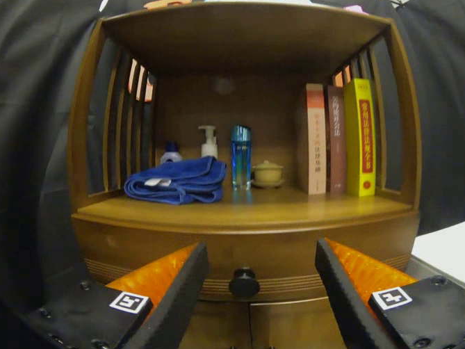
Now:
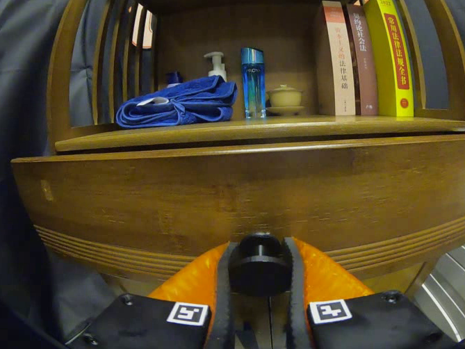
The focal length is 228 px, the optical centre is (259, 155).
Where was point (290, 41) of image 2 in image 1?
[276, 113]
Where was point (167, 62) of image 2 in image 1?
[164, 127]
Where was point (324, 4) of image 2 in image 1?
[308, 88]
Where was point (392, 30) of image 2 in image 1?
[364, 117]
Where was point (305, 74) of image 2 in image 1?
[287, 148]
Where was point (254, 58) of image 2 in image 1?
[242, 136]
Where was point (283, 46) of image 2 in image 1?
[269, 119]
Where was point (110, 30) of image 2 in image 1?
[117, 100]
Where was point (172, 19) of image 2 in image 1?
[170, 83]
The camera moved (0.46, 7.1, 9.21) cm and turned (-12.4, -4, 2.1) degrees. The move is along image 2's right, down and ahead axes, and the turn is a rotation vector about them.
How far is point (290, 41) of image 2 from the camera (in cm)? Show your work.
Match in image 1: (276, 113)
Lens distortion: too large to triangulate
Estimated depth ≈ 53.5 cm
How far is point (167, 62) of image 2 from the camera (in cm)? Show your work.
Match in image 1: (164, 127)
Lens distortion: too large to triangulate
Estimated depth ≈ 54.5 cm
